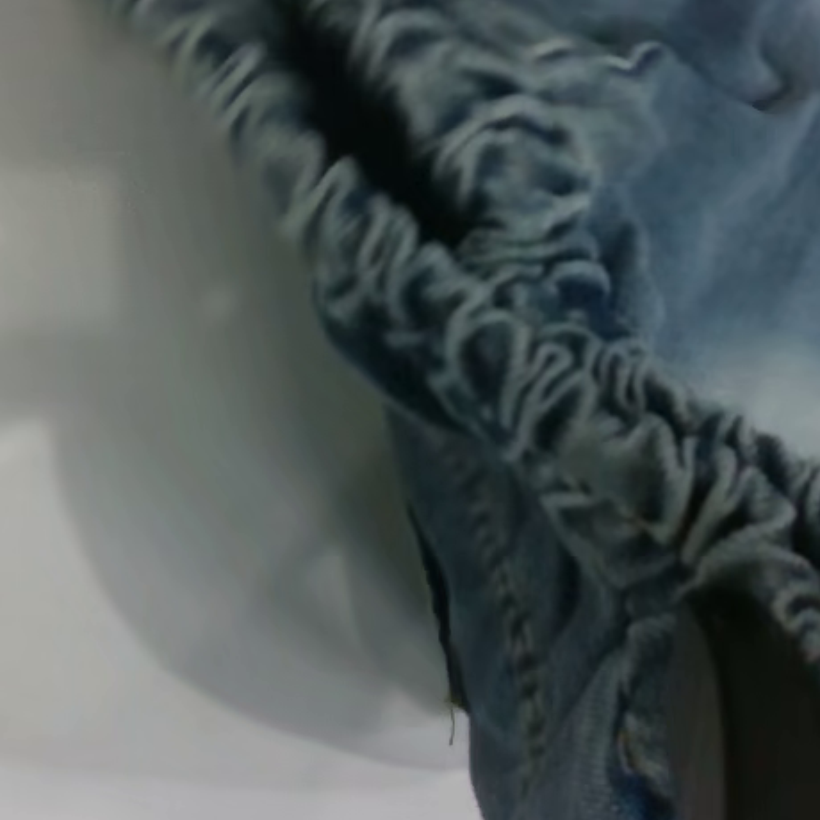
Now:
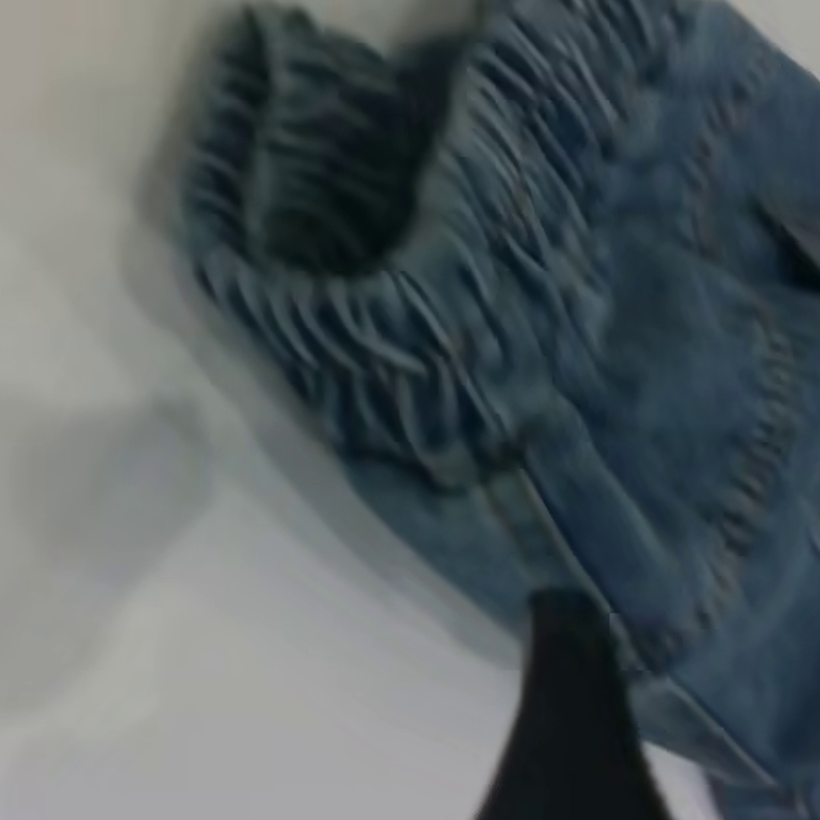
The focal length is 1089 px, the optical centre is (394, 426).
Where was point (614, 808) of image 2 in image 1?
on the gripper
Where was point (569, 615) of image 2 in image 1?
on the gripper
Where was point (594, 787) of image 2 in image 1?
on the gripper
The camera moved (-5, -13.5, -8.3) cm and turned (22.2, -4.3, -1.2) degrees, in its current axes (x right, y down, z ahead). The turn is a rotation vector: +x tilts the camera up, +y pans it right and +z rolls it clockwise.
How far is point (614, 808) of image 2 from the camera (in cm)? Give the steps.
Match in image 1: it moves with the camera, so can't triangulate
Depth ≈ 8.3 cm
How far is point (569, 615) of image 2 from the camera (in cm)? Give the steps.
Match in image 1: it moves with the camera, so can't triangulate
Depth ≈ 11.8 cm
